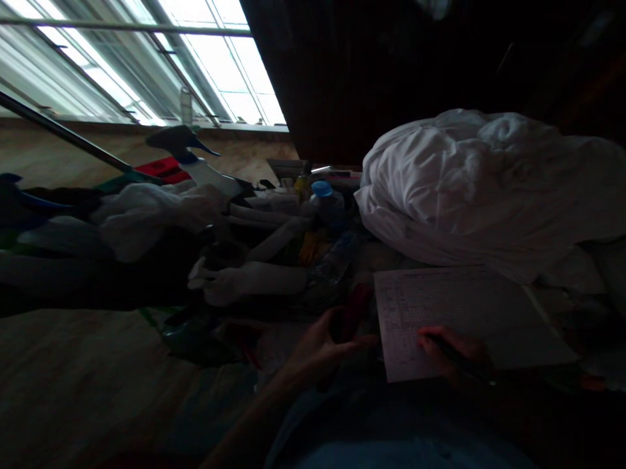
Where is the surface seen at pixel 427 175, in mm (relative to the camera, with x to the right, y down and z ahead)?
(151, -108, 246)

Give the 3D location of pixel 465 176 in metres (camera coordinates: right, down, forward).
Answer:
(0.185, -0.096, 0.212)

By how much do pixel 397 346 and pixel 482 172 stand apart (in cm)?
36.1

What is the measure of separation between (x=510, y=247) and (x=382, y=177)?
27.3cm

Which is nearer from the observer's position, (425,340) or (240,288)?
(425,340)

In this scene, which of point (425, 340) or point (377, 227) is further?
point (377, 227)

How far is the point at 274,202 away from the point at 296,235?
10.6 centimetres

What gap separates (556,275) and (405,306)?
0.32 m

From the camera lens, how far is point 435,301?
0.33 m

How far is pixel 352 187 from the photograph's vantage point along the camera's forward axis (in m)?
0.55

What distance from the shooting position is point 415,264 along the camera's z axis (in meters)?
0.42

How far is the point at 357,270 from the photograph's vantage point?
17.77 inches

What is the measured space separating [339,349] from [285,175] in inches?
19.40

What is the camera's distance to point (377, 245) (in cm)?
45.6

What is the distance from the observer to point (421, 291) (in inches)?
13.84

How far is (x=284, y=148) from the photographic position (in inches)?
121.01

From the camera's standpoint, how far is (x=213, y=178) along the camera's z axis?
51.5 cm

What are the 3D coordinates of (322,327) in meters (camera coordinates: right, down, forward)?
(0.015, 0.166, 0.286)

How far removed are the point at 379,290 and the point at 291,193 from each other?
335 millimetres

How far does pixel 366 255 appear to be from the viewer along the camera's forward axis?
1.491 feet
